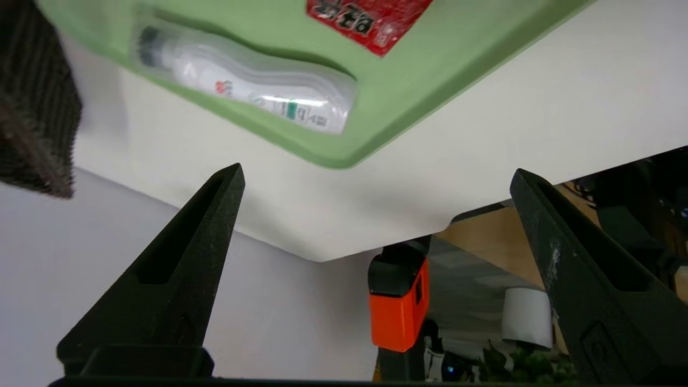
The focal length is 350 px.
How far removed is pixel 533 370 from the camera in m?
2.818

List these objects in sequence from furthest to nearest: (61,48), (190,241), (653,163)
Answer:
(653,163), (61,48), (190,241)

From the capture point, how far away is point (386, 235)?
1.665ft

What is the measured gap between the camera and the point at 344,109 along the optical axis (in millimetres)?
230

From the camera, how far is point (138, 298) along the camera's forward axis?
0.069 meters

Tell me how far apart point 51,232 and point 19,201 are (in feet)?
0.225

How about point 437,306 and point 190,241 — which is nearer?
point 190,241

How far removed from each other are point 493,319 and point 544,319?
1.625 m

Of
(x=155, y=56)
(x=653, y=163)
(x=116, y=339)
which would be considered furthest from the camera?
(x=653, y=163)

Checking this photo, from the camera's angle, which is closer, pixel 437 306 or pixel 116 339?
pixel 116 339

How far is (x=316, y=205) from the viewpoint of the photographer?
478mm

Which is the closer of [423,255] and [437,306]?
[423,255]

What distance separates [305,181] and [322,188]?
23 millimetres

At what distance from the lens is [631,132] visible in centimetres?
22.4

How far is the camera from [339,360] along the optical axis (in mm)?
754

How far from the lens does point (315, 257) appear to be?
73.3 centimetres

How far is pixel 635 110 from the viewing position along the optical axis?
0.683 feet

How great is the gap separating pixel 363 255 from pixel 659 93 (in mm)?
692

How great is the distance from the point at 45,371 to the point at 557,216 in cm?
72.5

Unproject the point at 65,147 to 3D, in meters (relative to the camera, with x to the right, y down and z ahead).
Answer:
(-0.286, -0.049, 0.352)

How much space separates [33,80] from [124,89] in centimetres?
9.3

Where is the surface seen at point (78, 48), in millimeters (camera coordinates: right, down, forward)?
(-238, -131, 307)

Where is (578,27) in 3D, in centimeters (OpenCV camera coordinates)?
(11.7, -8.5, 17.5)
